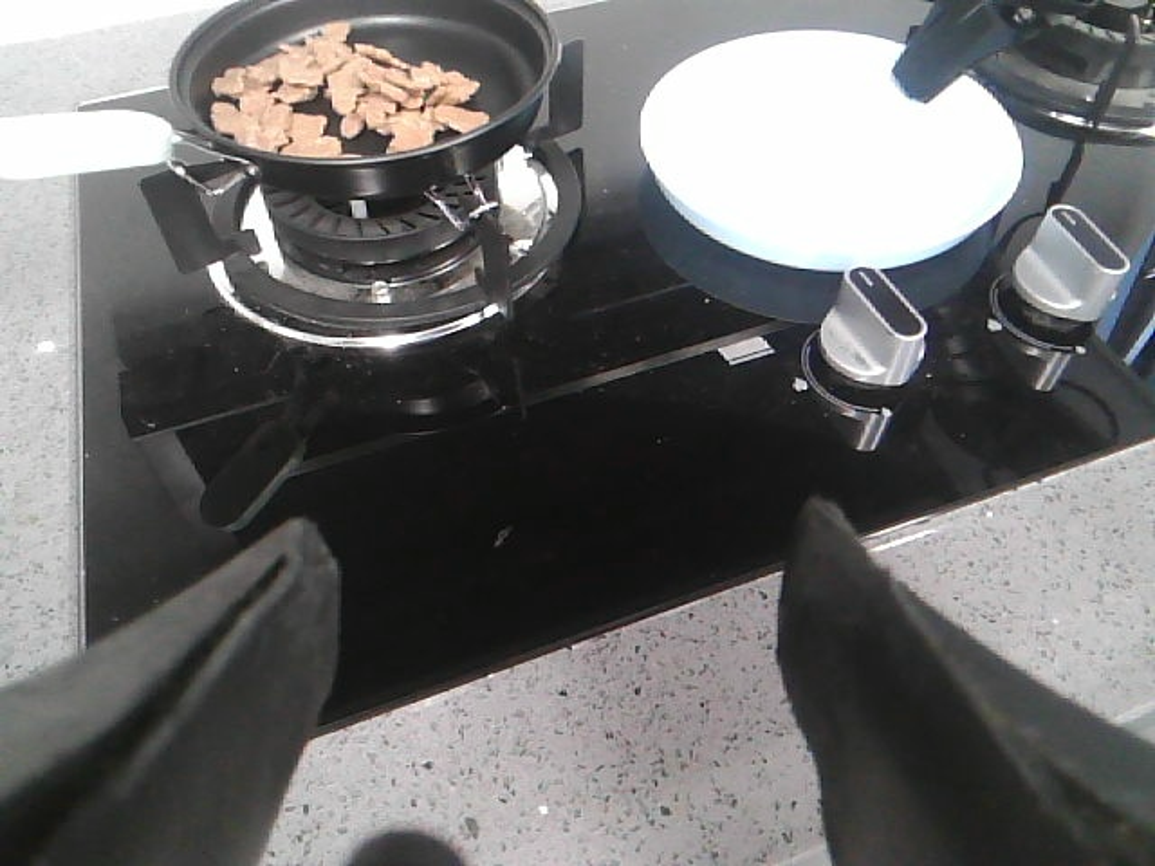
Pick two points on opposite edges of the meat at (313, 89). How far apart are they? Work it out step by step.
Real span ~ 11.7 cm
Endpoints: (213, 89), (477, 89)
Span in pixels = 477 - 213 = 264 px
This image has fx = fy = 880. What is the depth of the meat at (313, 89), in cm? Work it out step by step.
Distance from the camera = focal length * real span / span in pixels = 880 * 11.7 / 264 = 39.0 cm
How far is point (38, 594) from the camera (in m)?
0.32
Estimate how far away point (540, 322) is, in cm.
40.0
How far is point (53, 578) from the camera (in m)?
0.33
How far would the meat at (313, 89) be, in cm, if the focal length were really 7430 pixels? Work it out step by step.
Distance from the camera = focal length * real span / span in pixels = 7430 * 11.7 / 264 = 329.3 cm
